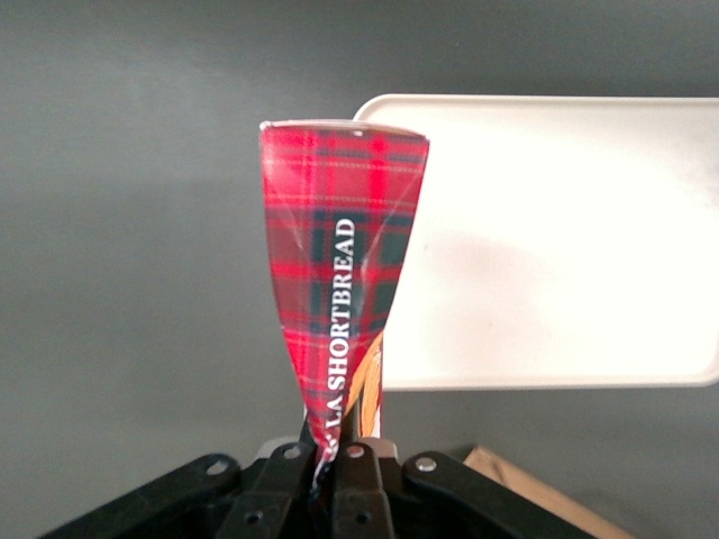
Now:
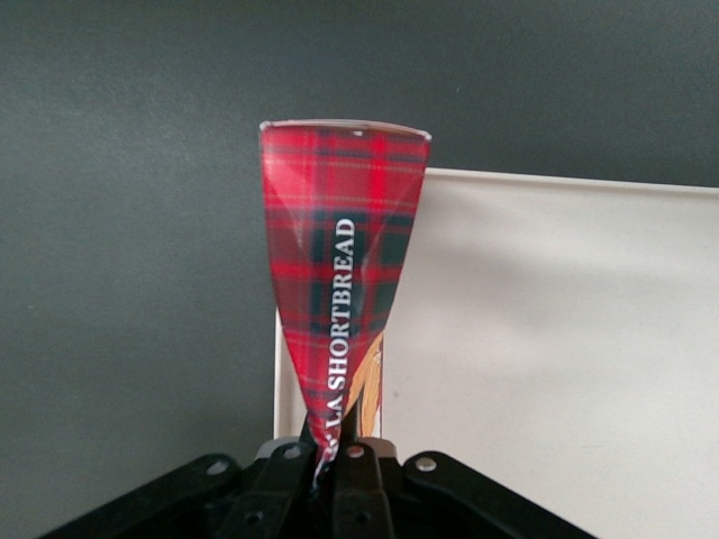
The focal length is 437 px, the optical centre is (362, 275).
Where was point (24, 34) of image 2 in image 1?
[188, 27]
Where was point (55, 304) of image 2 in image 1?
[207, 199]
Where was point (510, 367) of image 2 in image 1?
[497, 228]
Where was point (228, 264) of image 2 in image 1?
hidden
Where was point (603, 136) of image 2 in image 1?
[553, 69]
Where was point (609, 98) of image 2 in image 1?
[555, 43]
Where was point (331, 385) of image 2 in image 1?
moved
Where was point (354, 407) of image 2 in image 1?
on the gripper
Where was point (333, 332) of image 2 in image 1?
moved
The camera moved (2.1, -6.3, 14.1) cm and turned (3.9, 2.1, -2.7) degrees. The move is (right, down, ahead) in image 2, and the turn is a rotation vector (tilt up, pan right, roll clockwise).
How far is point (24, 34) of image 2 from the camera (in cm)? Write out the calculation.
Match in image 1: (188, 27)
Lens distortion: small
Corrected for the turn = (188, 27) rotated by (-3.9, -2.1, 2.7) degrees = (187, 54)
Shift in x = 187 − 24 = 163 px
Pixels from centre = 187 − 362 = -175 px
Depth = (focal length × move right − pixels from centre × move ahead) / shift = (437 × 2.1 − (-175) × 14.1) / 163 = (917.7 − (-2467.5)) / 163 = 3385.2 / 163 = 20.8 cm
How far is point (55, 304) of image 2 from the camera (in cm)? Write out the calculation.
Match in image 1: (207, 199)
Lens distortion: small
Corrected for the turn = (207, 199) rotated by (-3.9, -2.1, 2.7) degrees = (193, 221)
Shift in x = 193 − 55 = 138 px
Pixels from centre = 193 − 362 = -169 px
Depth = (focal length × move right − pixels from centre × move ahead) / shift = (437 × 2.1 − (-169) × 14.1) / 138 = (917.7 − (-2382.9)) / 138 = 3300.6 / 138 = 23.9 cm
